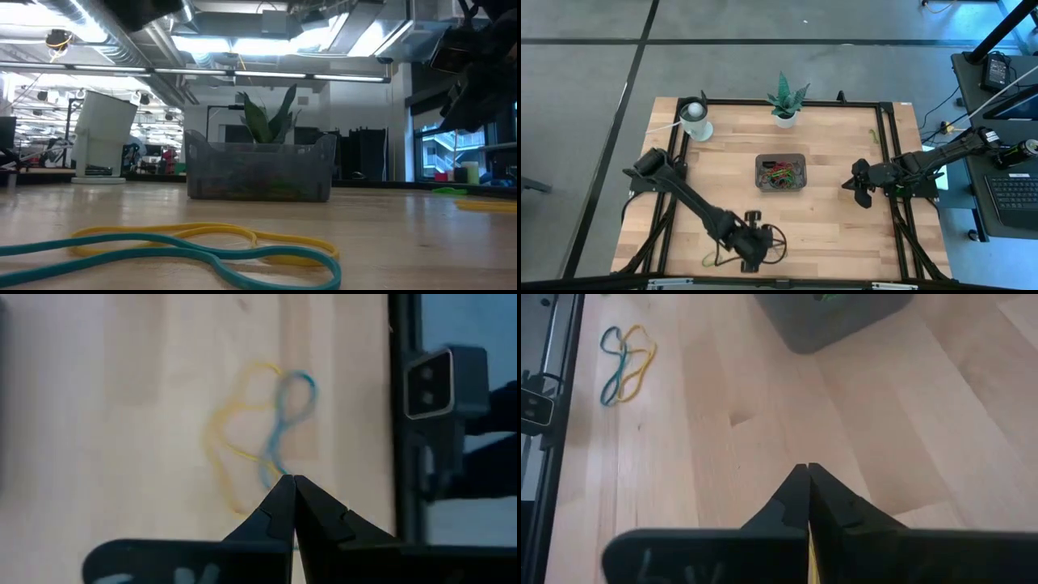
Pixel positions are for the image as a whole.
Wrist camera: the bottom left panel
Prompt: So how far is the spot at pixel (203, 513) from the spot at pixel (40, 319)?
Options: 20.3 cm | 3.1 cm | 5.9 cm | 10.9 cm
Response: 20.3 cm

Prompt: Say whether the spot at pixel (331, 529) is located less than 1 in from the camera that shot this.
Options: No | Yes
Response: No

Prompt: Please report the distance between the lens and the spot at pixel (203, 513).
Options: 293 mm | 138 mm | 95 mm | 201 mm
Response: 201 mm

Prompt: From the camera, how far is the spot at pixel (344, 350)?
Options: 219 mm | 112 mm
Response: 219 mm

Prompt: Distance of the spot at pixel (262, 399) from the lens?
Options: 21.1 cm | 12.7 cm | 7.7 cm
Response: 21.1 cm

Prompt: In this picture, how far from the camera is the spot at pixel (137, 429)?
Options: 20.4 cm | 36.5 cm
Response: 20.4 cm

